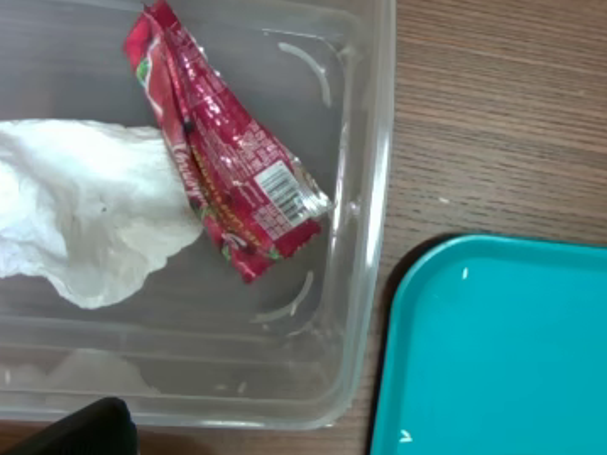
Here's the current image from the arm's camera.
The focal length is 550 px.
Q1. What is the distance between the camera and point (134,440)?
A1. 10.1 cm

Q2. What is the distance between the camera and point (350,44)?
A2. 29.7 cm

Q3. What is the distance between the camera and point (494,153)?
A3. 29.9 cm

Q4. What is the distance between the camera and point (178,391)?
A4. 31.1 cm

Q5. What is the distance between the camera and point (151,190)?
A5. 28.3 cm

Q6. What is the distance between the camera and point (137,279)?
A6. 29.3 cm

